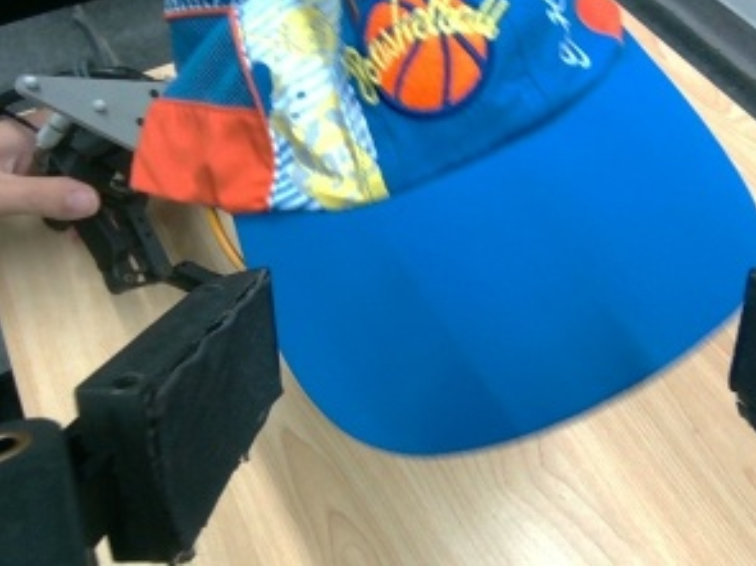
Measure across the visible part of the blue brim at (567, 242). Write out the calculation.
Real span ≈ 13.3 cm
Edge pixels: (293, 368), (731, 168)
Apparent span = √((731 − 293)² + (368 − 168)²) = 482 px
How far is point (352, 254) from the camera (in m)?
0.154
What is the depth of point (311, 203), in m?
0.162
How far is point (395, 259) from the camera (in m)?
0.149
